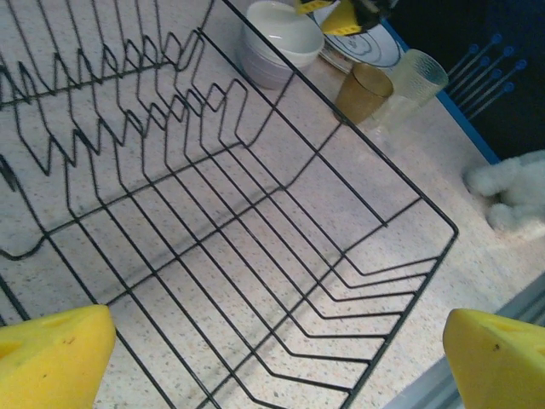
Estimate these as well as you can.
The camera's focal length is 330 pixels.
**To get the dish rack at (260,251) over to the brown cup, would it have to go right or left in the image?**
right

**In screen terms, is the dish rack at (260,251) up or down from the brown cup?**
down

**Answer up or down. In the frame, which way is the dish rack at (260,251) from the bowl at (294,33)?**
down

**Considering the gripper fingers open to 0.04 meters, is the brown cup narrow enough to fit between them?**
no

